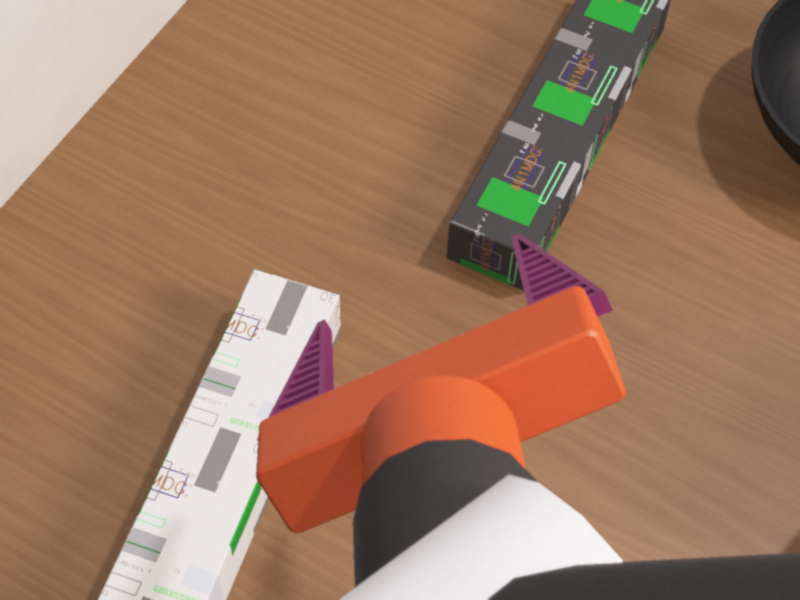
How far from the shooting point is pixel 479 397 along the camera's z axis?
464mm

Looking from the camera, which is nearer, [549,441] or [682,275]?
[549,441]

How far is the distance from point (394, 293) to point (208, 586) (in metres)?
0.198

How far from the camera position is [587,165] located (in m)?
0.816

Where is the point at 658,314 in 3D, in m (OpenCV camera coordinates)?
(0.136, 0.008, 0.786)

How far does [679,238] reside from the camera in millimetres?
811

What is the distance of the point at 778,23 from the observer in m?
0.838

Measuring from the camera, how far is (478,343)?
492 mm

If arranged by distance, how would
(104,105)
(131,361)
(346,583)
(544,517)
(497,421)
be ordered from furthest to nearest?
(104,105), (131,361), (346,583), (497,421), (544,517)

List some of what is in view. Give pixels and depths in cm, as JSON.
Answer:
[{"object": "box", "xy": [554, 134], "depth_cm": 80.2}]

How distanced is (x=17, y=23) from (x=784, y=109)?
0.421 metres

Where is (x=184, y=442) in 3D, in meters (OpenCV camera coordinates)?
(-0.101, 0.067, 0.703)

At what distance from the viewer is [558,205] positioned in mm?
779

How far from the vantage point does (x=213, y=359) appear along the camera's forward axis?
0.726 meters

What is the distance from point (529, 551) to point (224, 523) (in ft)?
1.104

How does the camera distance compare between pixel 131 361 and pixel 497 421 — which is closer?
pixel 497 421

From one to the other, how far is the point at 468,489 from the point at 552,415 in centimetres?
7.8

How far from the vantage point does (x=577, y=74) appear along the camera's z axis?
82.4 centimetres
